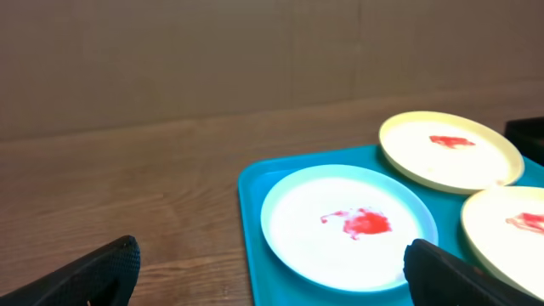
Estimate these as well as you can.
Moving straight along its axis, the tool tip reaches the level of the yellow-green plate near [503, 211] after 185 mm.
Aligning the TCP with the yellow-green plate near [503, 211] requires a shift to the right.
